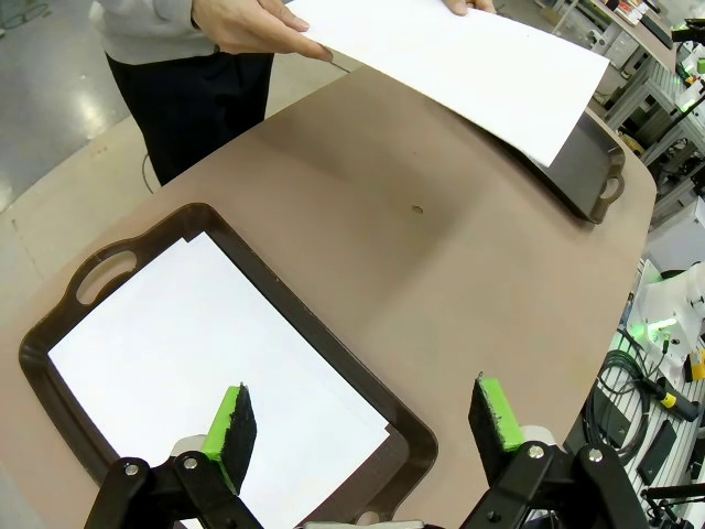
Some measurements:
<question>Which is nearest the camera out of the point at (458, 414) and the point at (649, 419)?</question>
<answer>Pretty sure it's the point at (458, 414).</answer>
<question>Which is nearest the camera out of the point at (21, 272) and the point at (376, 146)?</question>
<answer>Pretty sure it's the point at (376, 146).</answer>
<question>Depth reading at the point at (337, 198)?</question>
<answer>50.0 centimetres, roughly.</answer>
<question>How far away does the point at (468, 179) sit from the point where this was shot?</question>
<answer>Estimated at 56.7 centimetres.</answer>
